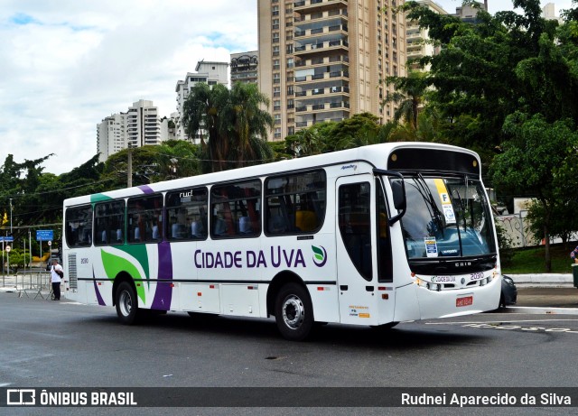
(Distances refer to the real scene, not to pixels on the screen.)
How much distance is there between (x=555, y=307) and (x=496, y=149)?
572 inches

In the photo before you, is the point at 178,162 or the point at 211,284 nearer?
the point at 211,284

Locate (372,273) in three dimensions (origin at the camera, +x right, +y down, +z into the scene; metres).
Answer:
(1.25, 0.98, 10.96)

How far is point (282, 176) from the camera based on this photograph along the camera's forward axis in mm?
12797

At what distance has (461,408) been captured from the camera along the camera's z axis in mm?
7207

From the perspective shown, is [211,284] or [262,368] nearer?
[262,368]

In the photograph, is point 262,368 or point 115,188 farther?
point 115,188

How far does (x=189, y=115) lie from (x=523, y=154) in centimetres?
3183

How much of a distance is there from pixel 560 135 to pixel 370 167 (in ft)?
52.5

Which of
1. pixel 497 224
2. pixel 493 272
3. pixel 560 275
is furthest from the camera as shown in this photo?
pixel 497 224

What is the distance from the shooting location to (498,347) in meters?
11.0

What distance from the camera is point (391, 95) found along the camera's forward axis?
55250 millimetres

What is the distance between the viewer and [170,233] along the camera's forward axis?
1568cm

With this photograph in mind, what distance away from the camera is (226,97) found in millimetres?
52531

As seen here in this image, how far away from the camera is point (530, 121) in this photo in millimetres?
25578

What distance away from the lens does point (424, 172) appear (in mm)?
11492

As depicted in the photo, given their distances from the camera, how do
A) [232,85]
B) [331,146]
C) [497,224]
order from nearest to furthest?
[497,224]
[232,85]
[331,146]

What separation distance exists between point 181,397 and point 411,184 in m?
5.00

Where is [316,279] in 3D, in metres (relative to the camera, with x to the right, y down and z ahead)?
(0.45, 1.16, 11.95)

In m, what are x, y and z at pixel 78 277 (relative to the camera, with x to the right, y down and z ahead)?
(-5.41, 1.79, 18.86)

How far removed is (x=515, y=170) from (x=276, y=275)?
15291 millimetres

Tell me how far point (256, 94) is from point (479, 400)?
47.2 m

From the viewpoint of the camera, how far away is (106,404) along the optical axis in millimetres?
8188
